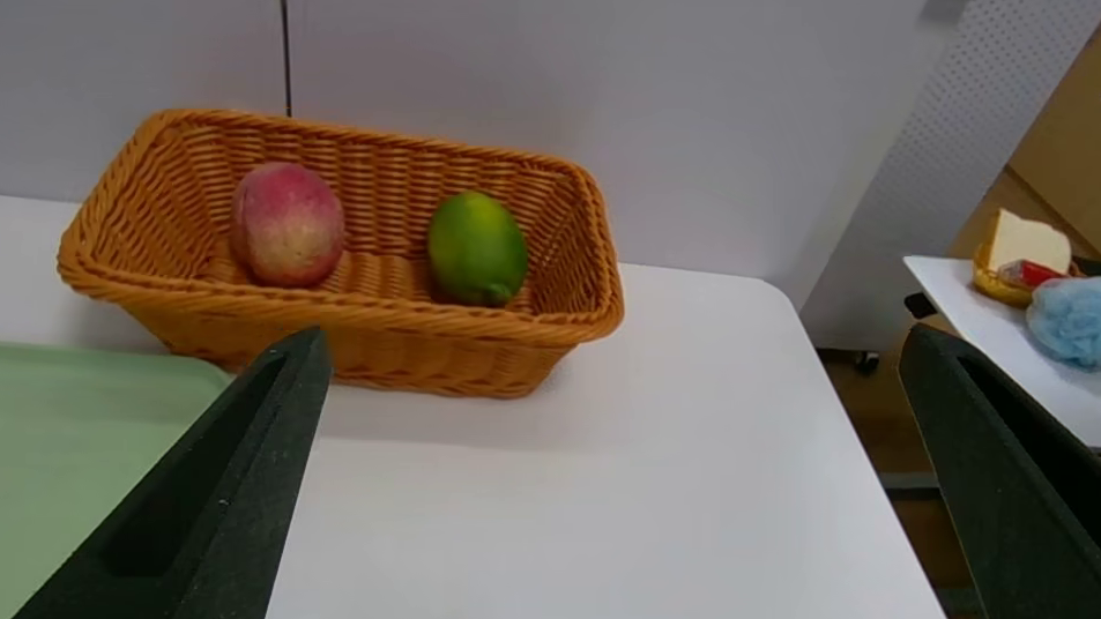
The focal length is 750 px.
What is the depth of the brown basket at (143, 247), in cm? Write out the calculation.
Real size ≈ 29.6 cm
Edge pixels: (74, 220), (621, 289)
Apparent size = √((621 − 74)² + (289 − 220)²) = 551 px
Depth = focal length × real size / apparent size = 750 × 29.6 / 551 = 40.3 cm
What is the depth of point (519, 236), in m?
0.499
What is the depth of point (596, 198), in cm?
51.2
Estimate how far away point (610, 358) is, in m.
0.534
